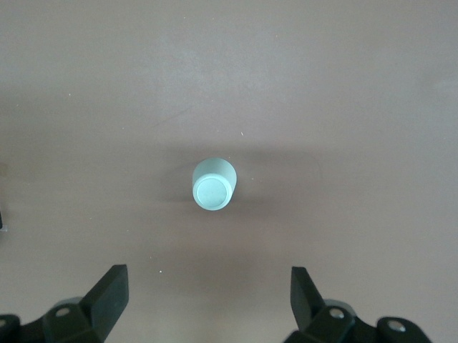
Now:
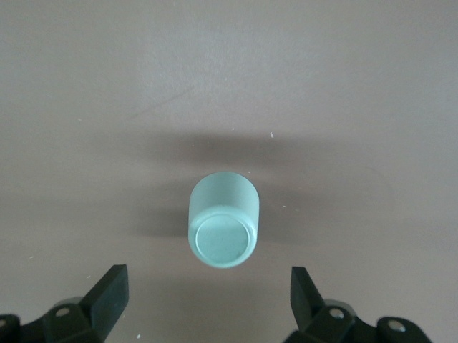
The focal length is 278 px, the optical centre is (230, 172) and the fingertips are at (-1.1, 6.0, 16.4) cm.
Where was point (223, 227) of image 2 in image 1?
[212, 186]
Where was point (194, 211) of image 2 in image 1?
[195, 178]
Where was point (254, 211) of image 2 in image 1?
[232, 179]
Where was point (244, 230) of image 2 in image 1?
[224, 188]
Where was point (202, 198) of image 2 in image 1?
[200, 171]
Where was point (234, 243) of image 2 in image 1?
[218, 194]
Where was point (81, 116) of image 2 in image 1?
[121, 125]
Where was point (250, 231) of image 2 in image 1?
[228, 189]
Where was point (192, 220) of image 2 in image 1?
[194, 183]
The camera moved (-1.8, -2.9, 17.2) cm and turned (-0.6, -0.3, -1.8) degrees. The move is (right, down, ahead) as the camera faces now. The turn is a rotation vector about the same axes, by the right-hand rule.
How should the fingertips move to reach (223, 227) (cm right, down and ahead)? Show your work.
Match in image 1: (212, 186)
Lens distortion: small
Corrected for the turn = (212, 186) rotated by (0.6, 0.3, 1.8) degrees = (213, 183)
Shift in y = 183 - 227 = -44 px
Pixels from centre = 183 - 172 = 11 px
Depth = (focal length * move down - pixels from centre * move ahead) / shift = (278 * (-2.9) - 11 * 17.2) / (-44) = (-806.2 - 189.2) / (-44) = -995.4 / (-44) = 22.6 cm
Right of the camera = (x - centre x) * depth / focal length = (223 - 230) * 22.6 / 278 = -0.6 cm
Down from the camera = (y - centre y) * depth / focal length = (227 - 172) * 22.6 / 278 = 4.5 cm
Offset = (right, down, depth) - fingertips = (-0.6, 4.5, 22.6) - (-1.1, 6.0, 16.4) = (0.5, -1.5, 6.2) cm
If I closed now, would that point be between the fingertips? no
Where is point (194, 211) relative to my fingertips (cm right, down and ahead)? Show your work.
Match in image 1: (195, 178)
Lens distortion: small
Corrected for the turn = (195, 178) rotated by (0.6, 0.3, 1.8) degrees = (196, 174)
Shift in y = 174 - 211 = -37 px
Pixels from centre = 174 - 172 = 2 px
Depth = (focal length * move down - pixels from centre * move ahead) / shift = (278 * (-2.9) - 2 * 17.2) / (-37) = (-806.2 - 34.4) / (-37) = -840.6 / (-37) = 22.7 cm
Right of the camera = (x - centre x) * depth / focal length = (194 - 230) * 22.7 / 278 = -2.9 cm
Down from the camera = (y - centre y) * depth / focal length = (211 - 172) * 22.7 / 278 = 3.2 cm
Offset = (right, down, depth) - fingertips = (-2.9, 3.2, 22.7) - (-1.1, 6.0, 16.4) = (-1.8, -2.8, 6.3) cm
If I closed now, would that point be between the fingertips? no
